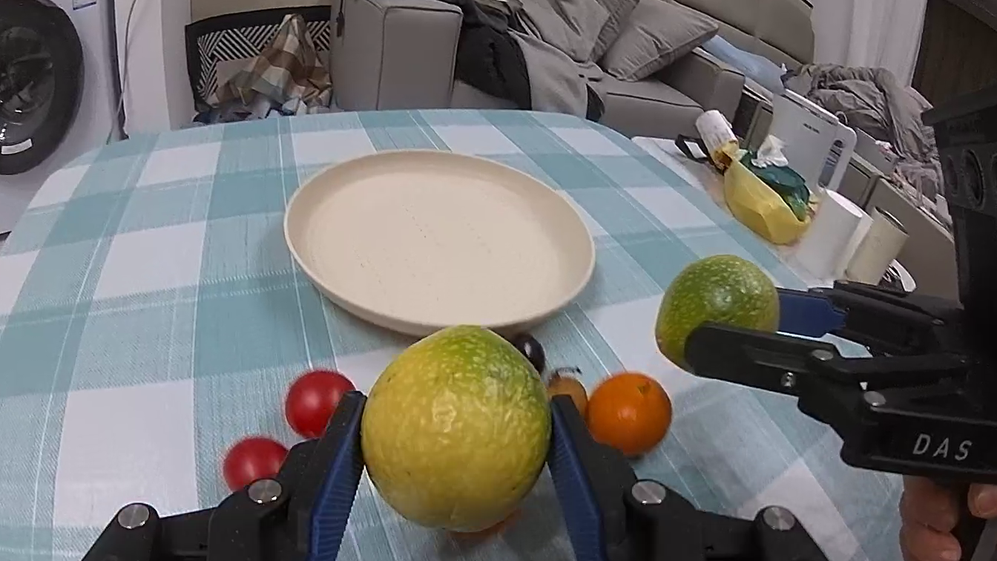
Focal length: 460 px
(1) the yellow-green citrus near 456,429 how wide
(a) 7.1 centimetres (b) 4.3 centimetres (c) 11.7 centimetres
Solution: (b) 4.3 centimetres
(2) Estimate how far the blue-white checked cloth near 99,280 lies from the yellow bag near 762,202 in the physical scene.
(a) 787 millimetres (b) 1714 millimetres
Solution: (a) 787 millimetres
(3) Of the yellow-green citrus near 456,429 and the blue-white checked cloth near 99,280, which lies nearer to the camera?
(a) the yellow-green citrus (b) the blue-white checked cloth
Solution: (a) the yellow-green citrus
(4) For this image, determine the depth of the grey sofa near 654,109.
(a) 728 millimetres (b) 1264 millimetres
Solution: (b) 1264 millimetres
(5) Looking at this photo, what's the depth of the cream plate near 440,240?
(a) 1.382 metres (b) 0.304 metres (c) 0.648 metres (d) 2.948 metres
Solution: (b) 0.304 metres
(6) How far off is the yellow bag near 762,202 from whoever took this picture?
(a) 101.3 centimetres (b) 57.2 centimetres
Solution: (b) 57.2 centimetres
